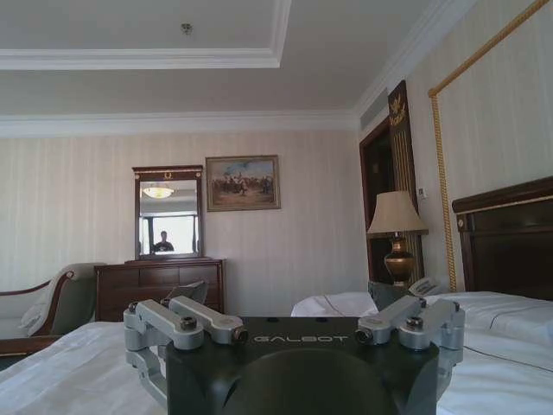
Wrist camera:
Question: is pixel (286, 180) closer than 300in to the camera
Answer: yes

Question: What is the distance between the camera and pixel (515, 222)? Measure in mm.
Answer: 1611mm

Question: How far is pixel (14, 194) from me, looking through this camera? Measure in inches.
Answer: 137.7in

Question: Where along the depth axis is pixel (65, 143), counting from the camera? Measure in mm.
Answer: 3602mm

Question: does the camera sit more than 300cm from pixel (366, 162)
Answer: yes

